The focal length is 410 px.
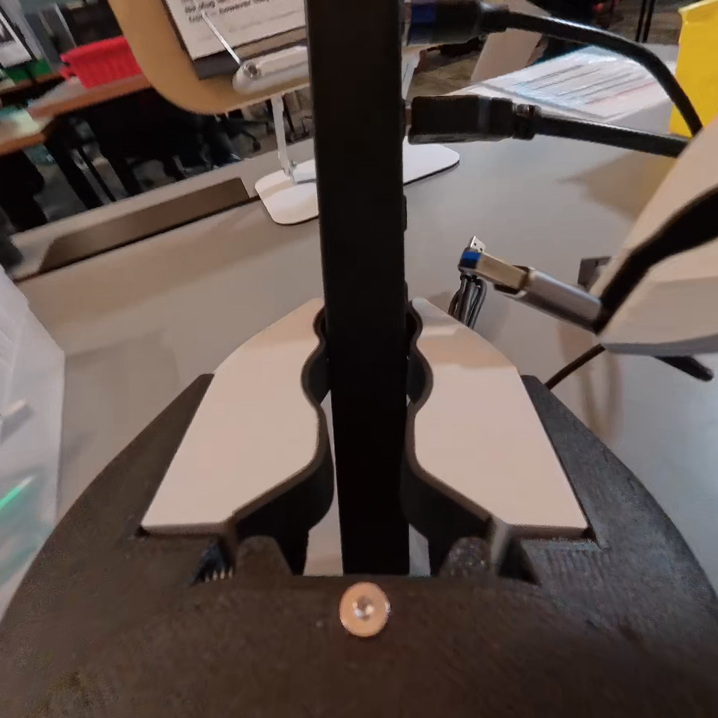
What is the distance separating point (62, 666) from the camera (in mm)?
52

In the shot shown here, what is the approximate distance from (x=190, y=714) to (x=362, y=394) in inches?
2.91

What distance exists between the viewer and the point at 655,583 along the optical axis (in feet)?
0.19

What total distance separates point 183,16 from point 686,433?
0.42 m

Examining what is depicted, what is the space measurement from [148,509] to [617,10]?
5.67 m

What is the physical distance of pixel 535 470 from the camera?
0.07 meters

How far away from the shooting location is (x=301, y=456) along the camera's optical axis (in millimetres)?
76

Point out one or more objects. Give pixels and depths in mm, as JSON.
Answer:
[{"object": "red plastic basket", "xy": [102, 68], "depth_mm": 1337}]

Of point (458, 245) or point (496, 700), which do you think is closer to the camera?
point (496, 700)

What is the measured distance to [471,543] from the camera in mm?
62

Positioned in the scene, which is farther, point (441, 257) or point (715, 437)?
point (441, 257)

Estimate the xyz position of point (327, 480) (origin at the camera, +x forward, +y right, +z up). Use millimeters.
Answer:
(81, -6, -23)

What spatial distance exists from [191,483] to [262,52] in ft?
1.19

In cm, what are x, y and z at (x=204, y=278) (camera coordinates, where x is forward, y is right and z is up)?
(38.4, -14.4, 7.6)

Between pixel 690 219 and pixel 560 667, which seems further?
pixel 690 219

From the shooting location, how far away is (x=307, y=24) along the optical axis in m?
0.08

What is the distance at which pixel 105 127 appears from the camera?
1605 mm

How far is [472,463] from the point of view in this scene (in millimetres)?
74
